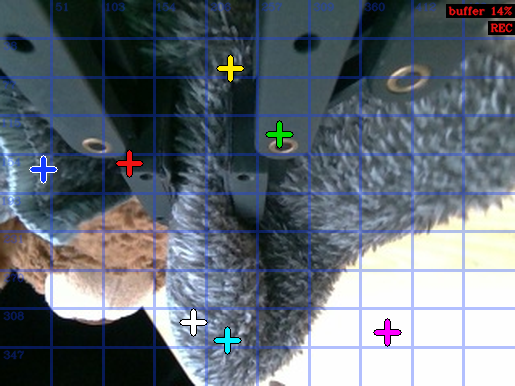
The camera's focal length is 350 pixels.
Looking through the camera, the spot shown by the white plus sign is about 10.1 centimetres away.
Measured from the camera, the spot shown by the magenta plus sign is 23.1 centimetres away.
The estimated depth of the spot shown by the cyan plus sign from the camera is 10.2 centimetres.
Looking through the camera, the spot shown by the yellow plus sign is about 8.5 centimetres away.
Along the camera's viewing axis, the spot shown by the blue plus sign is 8.9 centimetres out.
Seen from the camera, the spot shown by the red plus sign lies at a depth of 8.1 centimetres.
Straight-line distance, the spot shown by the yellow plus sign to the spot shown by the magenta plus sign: 20.9 centimetres.
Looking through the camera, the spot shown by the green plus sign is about 7.3 centimetres away.
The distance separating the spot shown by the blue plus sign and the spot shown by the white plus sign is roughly 6.0 centimetres.
